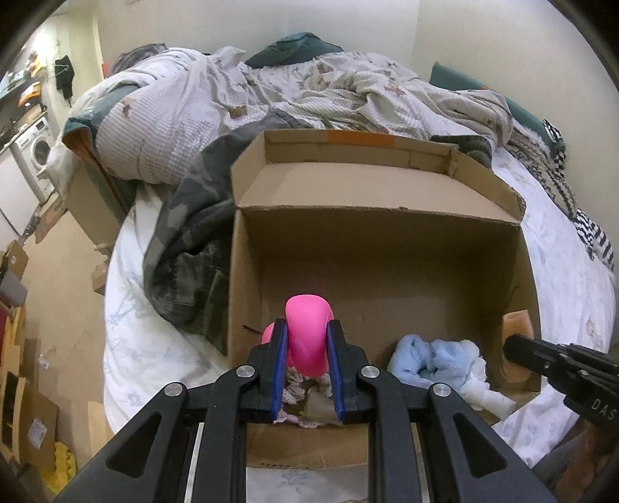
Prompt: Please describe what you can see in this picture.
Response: A black and blue gripper holds something bright pink over an open cardboard box on a bed with rumpled bedding, and a few soft items lie in the box.

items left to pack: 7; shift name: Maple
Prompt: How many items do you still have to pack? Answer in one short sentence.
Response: There are 7 items left to pack.

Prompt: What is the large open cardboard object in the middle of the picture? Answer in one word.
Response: Box

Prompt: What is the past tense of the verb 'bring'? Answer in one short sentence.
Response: The past tense of 'bring' is 'brought'.

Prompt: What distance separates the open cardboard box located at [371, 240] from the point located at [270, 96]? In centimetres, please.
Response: distance from the open cardboard box located at [371, 240] to the point located at [270, 96] is roughly 65.7 centimeters

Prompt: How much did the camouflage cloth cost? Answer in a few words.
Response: Can't tell from the photo.

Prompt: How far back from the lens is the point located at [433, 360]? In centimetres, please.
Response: The depth of the point located at [433, 360] is 19.0 centimeters.

